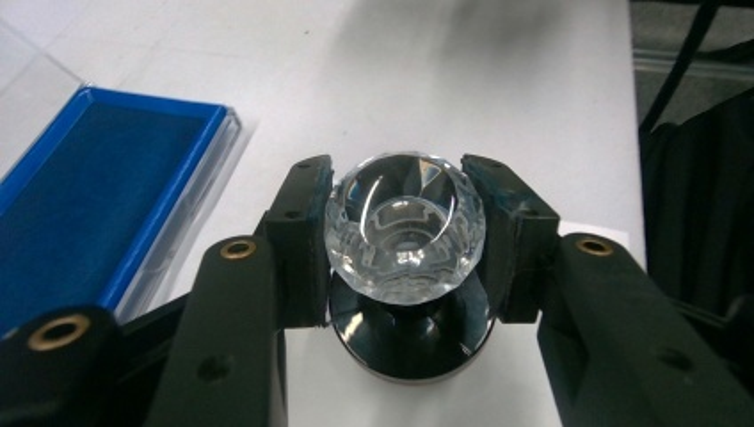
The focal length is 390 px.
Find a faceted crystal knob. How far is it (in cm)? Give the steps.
Pixel: (404, 214)
Opposite edges: (405, 153), (405, 305)
Span in the image = 305 − 153 = 152 px
Physical span ≈ 3.7 cm
Distance = focal length × physical span / span in the image = 390 × 3.7 / 152 = 9.5 cm
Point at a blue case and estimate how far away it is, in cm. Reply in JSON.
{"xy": [93, 191], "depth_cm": 16.7}
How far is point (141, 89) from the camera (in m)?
0.22
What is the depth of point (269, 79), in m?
0.21
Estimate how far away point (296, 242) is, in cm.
8.1
